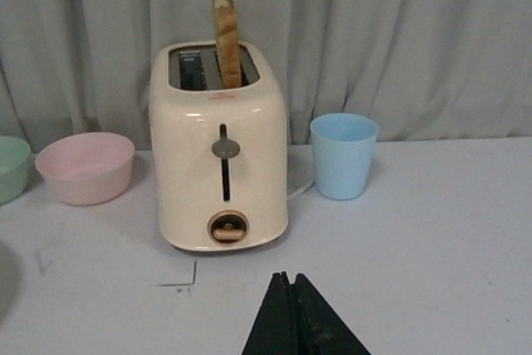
* **the toaster at <219, 139> width, estimated (centimeters):** 12.5
* **the toaster at <219, 139> len (centimeters):** 18.2
